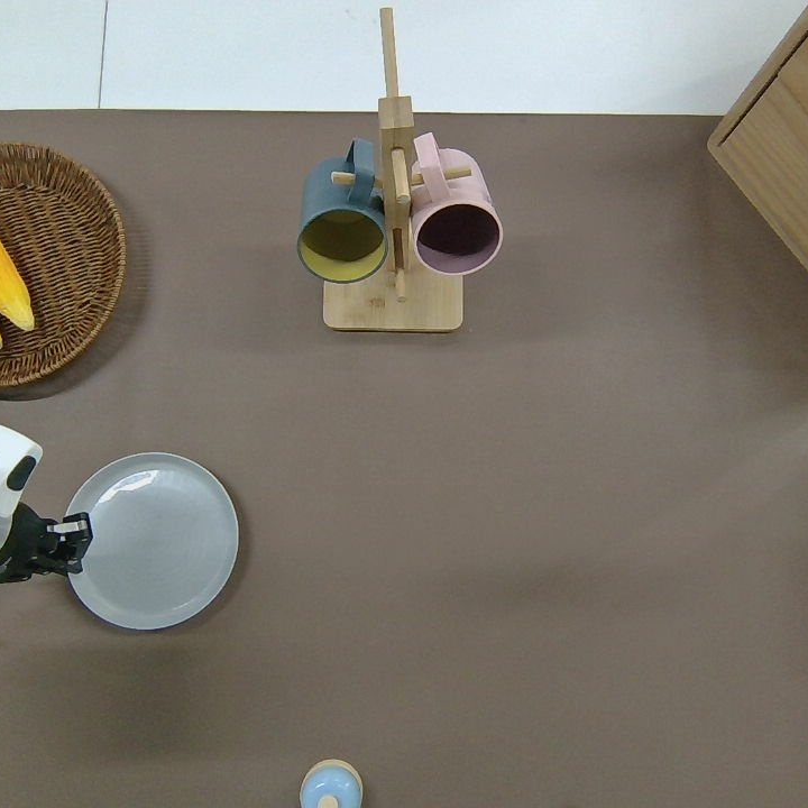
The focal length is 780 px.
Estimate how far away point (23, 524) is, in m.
0.681
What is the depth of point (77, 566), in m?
0.817
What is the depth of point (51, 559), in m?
0.748
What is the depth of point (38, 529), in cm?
70.5
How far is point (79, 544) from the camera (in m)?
0.755
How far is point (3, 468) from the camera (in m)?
0.642
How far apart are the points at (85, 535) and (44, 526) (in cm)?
4.0
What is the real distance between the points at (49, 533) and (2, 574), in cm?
5.3
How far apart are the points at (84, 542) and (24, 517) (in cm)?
8.2
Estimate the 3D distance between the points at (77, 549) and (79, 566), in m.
0.065
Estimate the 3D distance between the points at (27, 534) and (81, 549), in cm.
8.7
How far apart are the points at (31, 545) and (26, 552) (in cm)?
0.8
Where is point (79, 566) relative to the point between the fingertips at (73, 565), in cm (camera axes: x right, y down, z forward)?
1.0, -0.1, -0.9
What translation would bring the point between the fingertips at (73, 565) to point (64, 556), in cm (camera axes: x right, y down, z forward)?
1.2, -1.9, -4.7
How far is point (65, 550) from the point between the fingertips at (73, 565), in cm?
5.6
